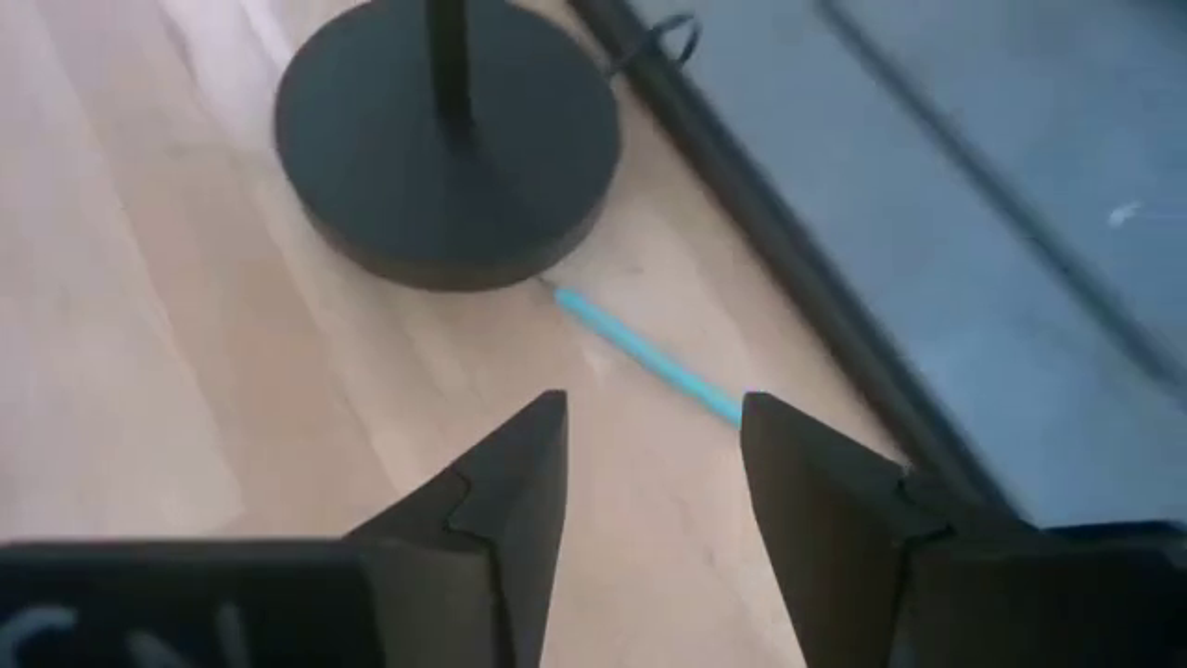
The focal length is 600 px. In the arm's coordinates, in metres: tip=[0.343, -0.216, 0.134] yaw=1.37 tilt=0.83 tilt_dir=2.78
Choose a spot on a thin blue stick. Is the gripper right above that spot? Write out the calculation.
Thin blue stick: at (638, 349)
Going straight down, the gripper lands at: (560, 533)
Gap right in the image ≈ 0.032 m
Gap up in the image ≈ 0.077 m
Image right, in the arm's axes = (cos(yaw), sin(yaw)) = (cos(1.37), sin(1.37)) = (0.199, 0.980)
Image up, in the arm's axes = (-sin(yaw), cos(yaw)) = (-0.980, 0.199)
Move = gap right × image right + gap up × image up = 0.032 × (0.199, 0.980) + 0.077 × (-0.980, 0.199) = (-0.069, 0.047) m
Goal = tip + move = (0.343, -0.216) + (-0.069, 0.047) = (0.274, -0.169) m
Distance to move = √((-0.069)² + 0.047²) = 0.083 m
Lined up (within 0.02 m)? 0.083 ≥ 0.02, so no
